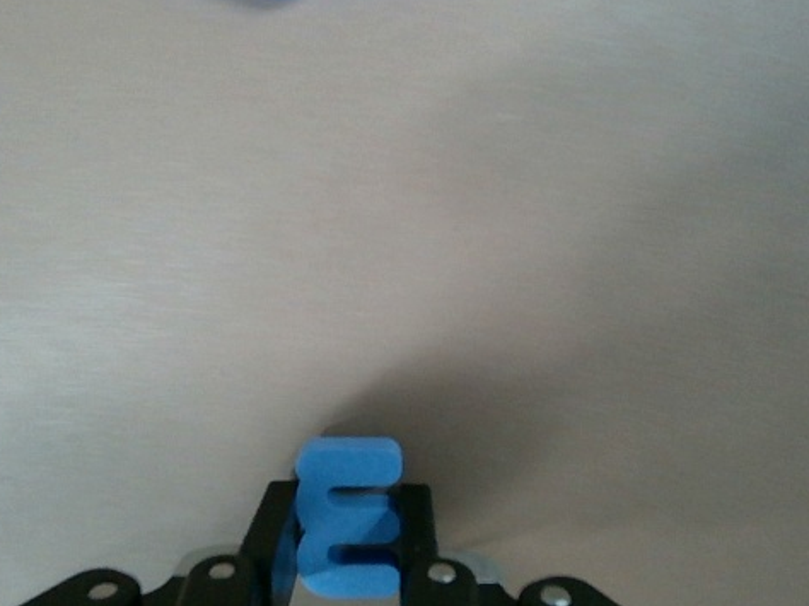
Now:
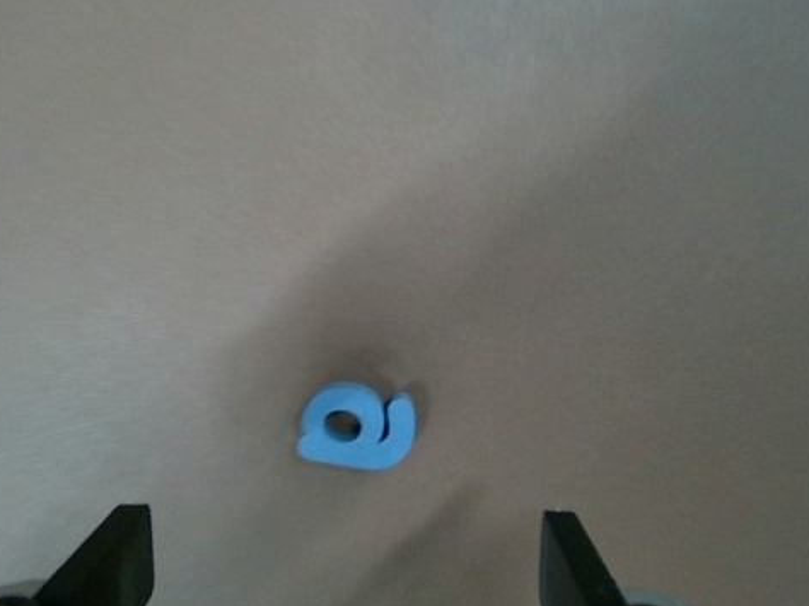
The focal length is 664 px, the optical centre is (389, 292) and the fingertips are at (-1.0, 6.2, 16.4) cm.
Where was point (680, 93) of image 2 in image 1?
out of view
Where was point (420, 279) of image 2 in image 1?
out of view
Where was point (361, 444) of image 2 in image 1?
out of view
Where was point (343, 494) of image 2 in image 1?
[214, 39]
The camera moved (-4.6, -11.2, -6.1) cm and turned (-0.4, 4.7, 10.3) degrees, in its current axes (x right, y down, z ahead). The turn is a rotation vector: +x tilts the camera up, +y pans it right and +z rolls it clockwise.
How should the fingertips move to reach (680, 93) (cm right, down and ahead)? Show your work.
Match in image 1: out of view, so can't triangulate
Depth ≈ 18.8 cm
Right of the camera = (x − centre x) × depth / focal length = (680 − 389) × 18.8 / 664 = 8.2 cm
Down from the camera = (y − centre y) × depth / focal length = (93 − 292) × 18.8 / 664 = -5.6 cm
From the fingertips = (right, down, depth) − fingertips = (8.2, -5.6, 18.8) − (-1.0, 6.2, 16.4) = (9.2, -11.8, 2.4) cm
Between the fingers? no
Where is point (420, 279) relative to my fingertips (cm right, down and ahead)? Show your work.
Match in image 1: out of view, so can't triangulate
Depth ≈ 19.4 cm
Right of the camera = (x − centre x) × depth / focal length = (420 − 389) × 19.4 / 664 = 0.9 cm
Down from the camera = (y − centre y) × depth / focal length = (279 − 292) × 19.4 / 664 = -0.4 cm
From the fingertips = (right, down, depth) − fingertips = (0.9, -0.4, 19.4) − (-1.0, 6.2, 16.4) = (1.9, -6.6, 3.0) cm
Between the fingers? no
